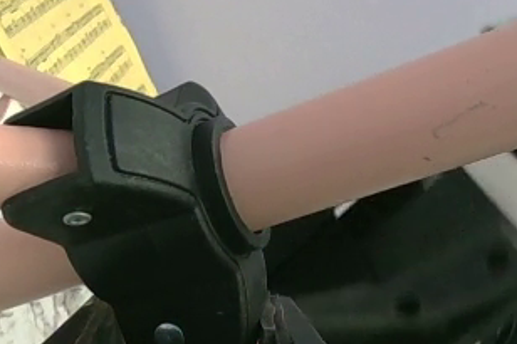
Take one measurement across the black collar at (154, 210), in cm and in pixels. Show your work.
Actual span ≈ 5.4 cm
Endpoints: (57, 100), (256, 327)
Apparent span = √((256 - 57)² + (327 - 100)²) = 302 px
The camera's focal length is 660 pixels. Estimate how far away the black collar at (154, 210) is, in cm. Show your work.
Distance from the camera = focal length × actual span / apparent span = 660 × 5.4 / 302 = 11.8 cm
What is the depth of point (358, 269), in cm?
23.2
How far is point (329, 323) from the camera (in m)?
0.219
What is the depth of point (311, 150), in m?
0.109
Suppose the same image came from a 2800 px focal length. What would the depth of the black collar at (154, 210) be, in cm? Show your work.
Distance from the camera = focal length × actual span / apparent span = 2800 × 5.4 / 302 = 50.1 cm
